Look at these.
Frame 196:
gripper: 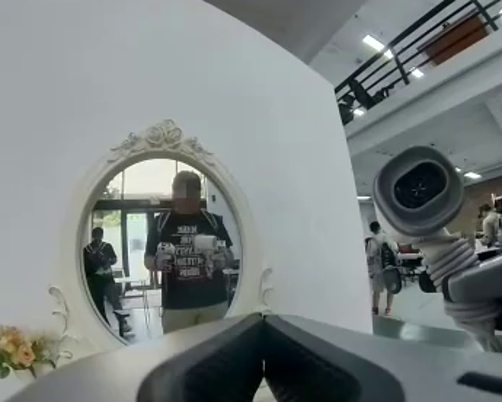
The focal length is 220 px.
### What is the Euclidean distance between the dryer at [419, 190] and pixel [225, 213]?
55.8 cm

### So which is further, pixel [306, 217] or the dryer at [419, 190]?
Pixel [306, 217]

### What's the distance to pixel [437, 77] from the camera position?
182.8 cm

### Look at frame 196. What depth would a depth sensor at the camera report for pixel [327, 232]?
79.4 cm

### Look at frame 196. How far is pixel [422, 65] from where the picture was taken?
220.0 cm

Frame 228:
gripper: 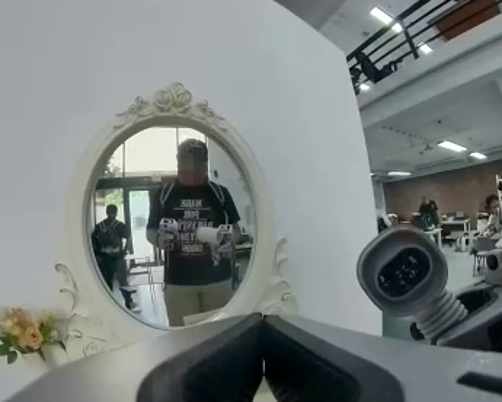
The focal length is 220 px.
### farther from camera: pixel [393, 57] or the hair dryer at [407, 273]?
Pixel [393, 57]

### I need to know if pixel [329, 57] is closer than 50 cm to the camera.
No

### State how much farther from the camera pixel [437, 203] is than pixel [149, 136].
404.3 cm

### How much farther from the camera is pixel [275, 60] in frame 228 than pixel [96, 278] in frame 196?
24.2 cm

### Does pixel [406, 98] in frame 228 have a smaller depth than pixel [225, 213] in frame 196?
No

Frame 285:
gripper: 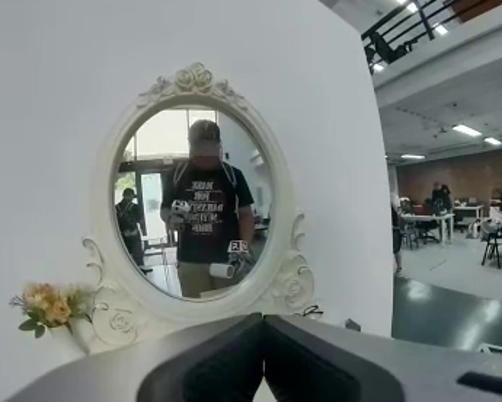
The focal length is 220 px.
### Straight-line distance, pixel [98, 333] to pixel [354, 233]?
87.0 cm

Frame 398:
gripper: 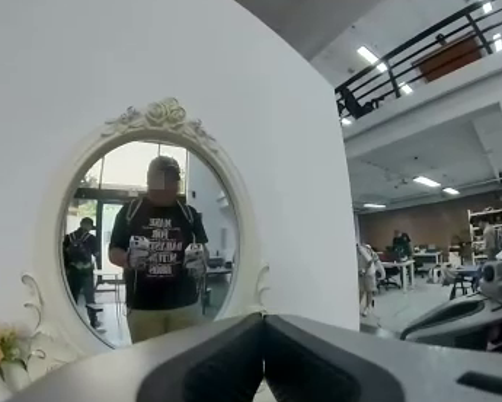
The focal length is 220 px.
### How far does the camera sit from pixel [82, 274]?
41.5 cm

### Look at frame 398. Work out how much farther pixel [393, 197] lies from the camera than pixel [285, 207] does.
456.1 cm

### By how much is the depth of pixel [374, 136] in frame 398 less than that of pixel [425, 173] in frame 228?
197.1 cm

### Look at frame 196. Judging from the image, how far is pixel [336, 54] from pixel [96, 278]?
595.2 cm

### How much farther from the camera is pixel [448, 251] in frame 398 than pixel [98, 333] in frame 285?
383.2 cm

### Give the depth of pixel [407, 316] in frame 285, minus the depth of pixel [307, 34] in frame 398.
-199.4 cm

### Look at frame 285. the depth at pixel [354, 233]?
75.5 cm

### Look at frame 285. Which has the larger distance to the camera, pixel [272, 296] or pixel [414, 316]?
Pixel [414, 316]

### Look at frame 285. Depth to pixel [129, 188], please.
52.7 cm

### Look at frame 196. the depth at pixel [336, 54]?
447.8 cm

